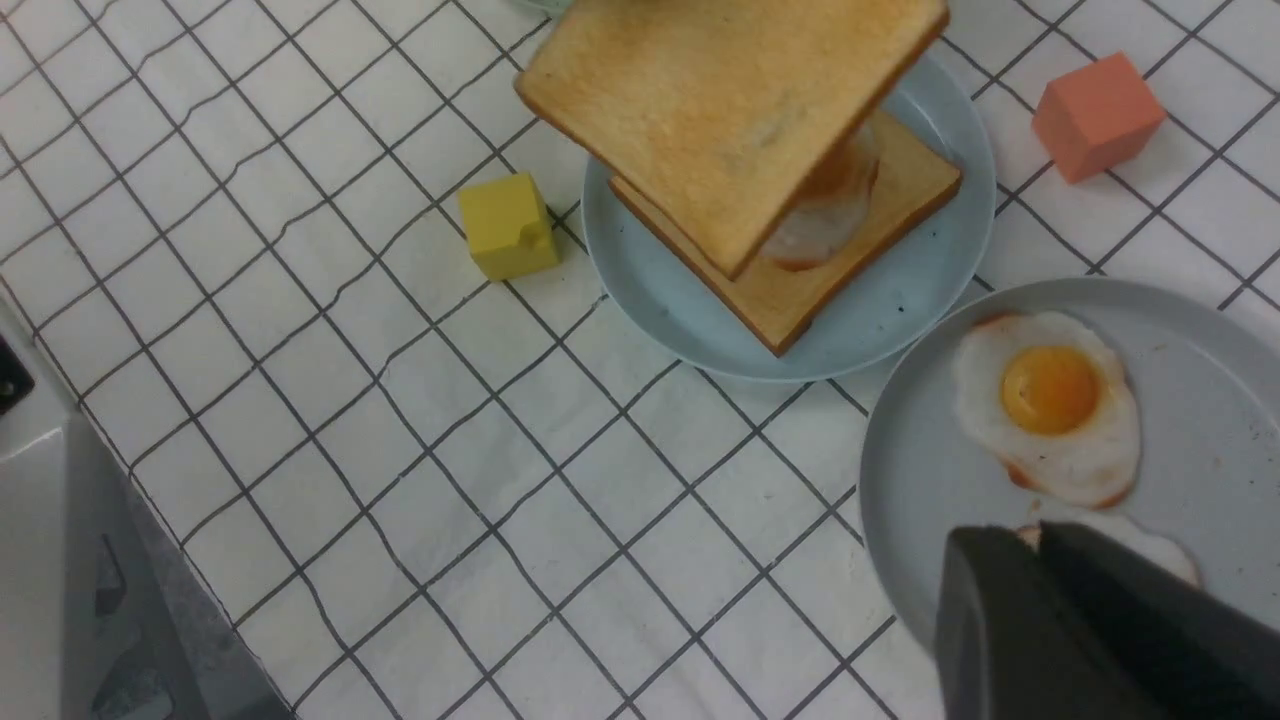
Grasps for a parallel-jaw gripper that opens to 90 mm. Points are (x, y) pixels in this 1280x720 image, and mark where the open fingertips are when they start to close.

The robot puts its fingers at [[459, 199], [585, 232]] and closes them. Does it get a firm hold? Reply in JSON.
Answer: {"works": true}

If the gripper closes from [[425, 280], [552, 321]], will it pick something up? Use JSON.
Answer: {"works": false, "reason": "slips"}

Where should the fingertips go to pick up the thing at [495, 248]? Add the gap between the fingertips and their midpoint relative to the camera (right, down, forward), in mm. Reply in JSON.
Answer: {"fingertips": [[460, 253], [574, 221]], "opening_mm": 58, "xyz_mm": [-69, -67, 438]}

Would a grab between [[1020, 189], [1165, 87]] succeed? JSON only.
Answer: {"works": true}

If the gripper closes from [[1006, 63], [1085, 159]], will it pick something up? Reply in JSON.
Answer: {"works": false, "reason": "finger_hits_object"}

